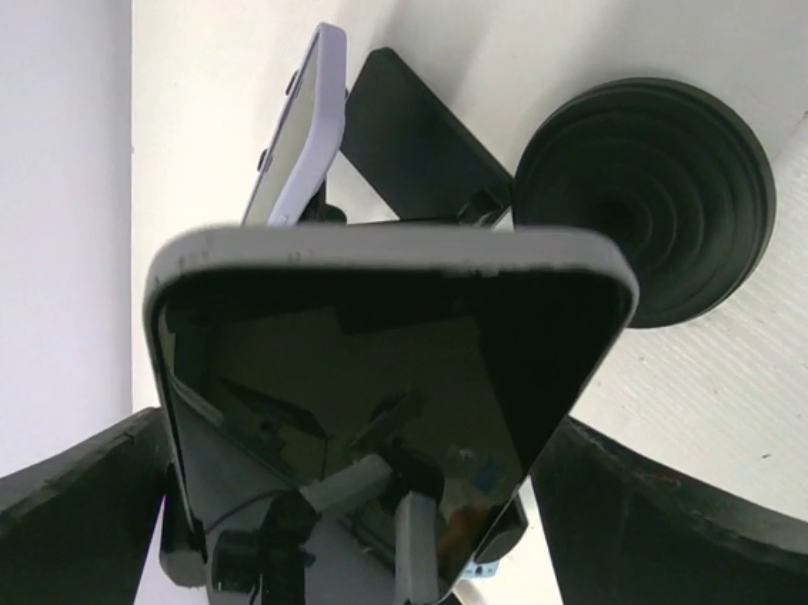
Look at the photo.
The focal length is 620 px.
Q: Which would a tape measure from the camera show a smaller reading for, the dark-screened phone at (383, 380) or the lavender phone at (303, 121)? Return JSON.
A: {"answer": "the dark-screened phone"}
Q: Suppose you skip the lavender phone at (303, 121) except when it is farther from the camera than the dark-screened phone at (383, 380). Do you skip the lavender phone at (303, 121)? Return JSON.
A: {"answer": "no"}
